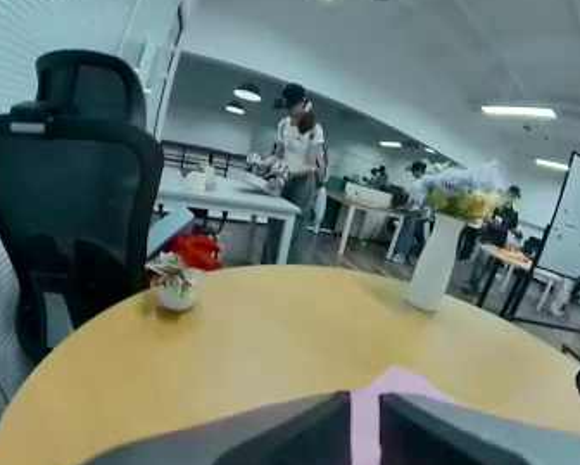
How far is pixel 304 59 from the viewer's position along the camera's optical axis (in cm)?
347.1

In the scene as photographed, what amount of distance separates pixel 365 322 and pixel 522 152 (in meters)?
6.61

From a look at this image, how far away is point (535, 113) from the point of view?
2533 millimetres

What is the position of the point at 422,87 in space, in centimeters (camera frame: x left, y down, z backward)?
(-214.7, -264.4, -390.8)

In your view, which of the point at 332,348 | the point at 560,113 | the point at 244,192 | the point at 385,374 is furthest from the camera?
the point at 560,113

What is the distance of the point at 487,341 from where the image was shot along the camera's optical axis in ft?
1.40

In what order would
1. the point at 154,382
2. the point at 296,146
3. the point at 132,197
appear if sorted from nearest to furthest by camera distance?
the point at 154,382 < the point at 132,197 < the point at 296,146

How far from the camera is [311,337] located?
1.312 ft

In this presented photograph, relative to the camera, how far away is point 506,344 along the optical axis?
0.41m

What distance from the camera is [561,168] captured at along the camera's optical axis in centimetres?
355.1

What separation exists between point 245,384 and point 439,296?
48.9 centimetres

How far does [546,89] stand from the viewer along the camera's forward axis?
2.60 metres

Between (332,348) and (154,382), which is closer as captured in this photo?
(154,382)

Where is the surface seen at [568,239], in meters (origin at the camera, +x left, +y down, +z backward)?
(-1.946, -0.014, -1.170)

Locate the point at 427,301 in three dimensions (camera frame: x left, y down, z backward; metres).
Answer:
(-0.323, 0.165, -0.545)

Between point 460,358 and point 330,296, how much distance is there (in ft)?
0.99

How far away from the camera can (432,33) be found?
3028mm

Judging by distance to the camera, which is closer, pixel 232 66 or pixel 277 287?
pixel 277 287

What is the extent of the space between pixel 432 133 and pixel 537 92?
204.6cm

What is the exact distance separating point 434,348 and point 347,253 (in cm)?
324.3

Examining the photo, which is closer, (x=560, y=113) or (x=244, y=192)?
(x=244, y=192)

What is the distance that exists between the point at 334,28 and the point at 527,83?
10.425ft

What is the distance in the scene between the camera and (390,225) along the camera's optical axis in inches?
177.75
